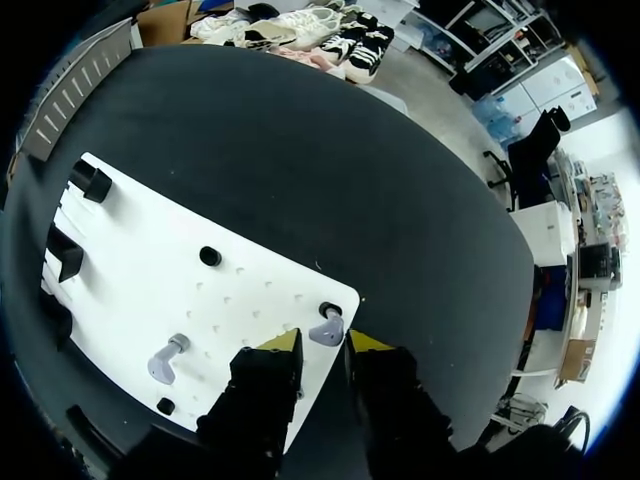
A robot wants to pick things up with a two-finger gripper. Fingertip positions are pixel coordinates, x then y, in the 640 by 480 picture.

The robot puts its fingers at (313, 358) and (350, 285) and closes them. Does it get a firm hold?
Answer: Yes

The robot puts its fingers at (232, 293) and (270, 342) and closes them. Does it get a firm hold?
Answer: No

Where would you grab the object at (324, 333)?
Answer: [[280, 349], [361, 286]]

